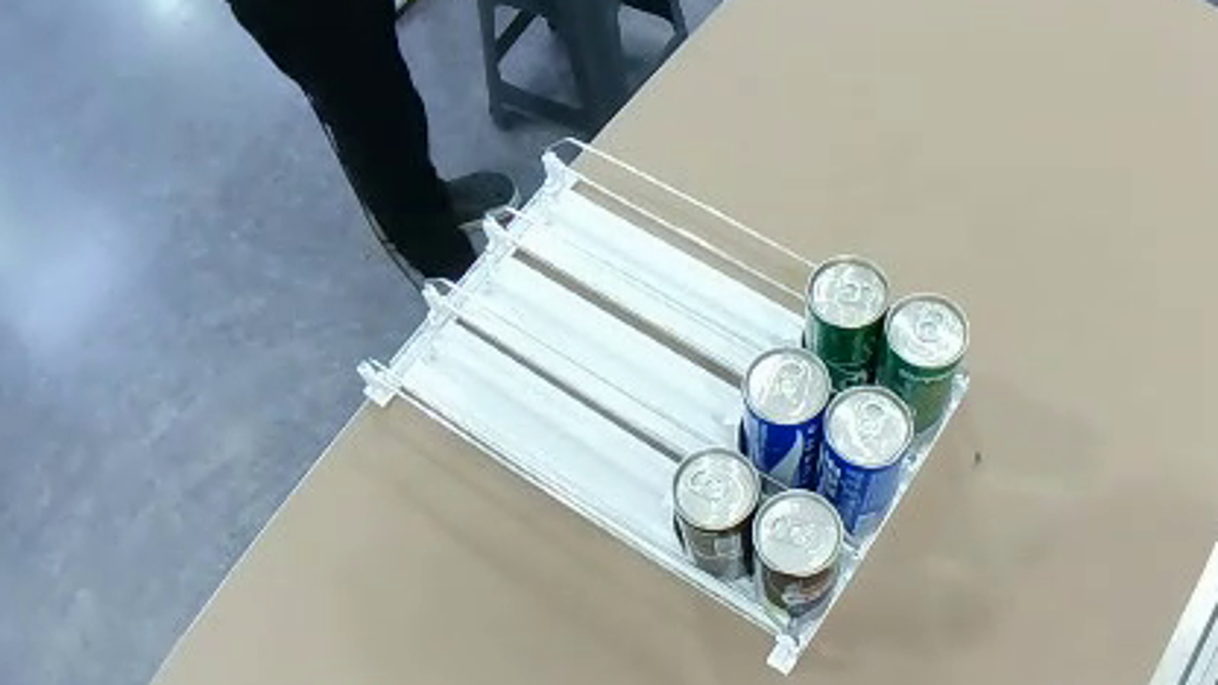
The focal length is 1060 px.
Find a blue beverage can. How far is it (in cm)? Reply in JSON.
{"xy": [789, 387], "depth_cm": 61.5}
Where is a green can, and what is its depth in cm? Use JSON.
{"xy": [926, 329], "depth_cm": 62.9}
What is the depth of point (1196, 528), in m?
0.722
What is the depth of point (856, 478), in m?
0.616
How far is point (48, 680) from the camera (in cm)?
154.3
